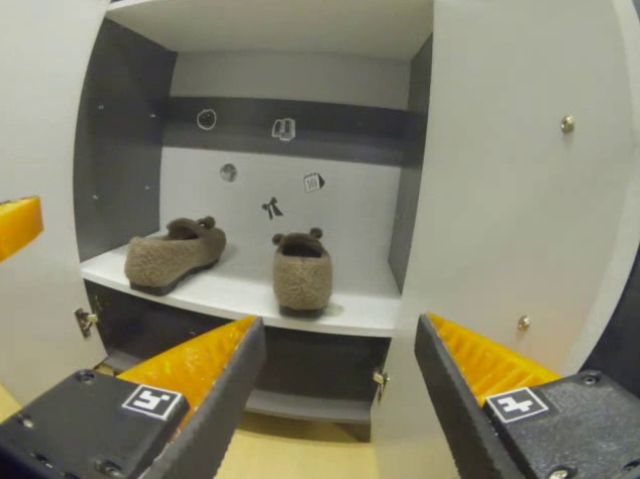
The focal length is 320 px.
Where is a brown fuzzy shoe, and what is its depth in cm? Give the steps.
Position in the image: (304, 265)
Edges: (273, 270), (332, 269)
Size in pixels = sqrt((332 - 273)^2 + (270 - 269)^2) = 59 px
True size: about 6.8 cm
Distance = focal length * true size / size in pixels = 320 * 6.8 / 59 = 36.9 cm
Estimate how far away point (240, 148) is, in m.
0.620
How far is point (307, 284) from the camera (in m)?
0.349
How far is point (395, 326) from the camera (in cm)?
35.9
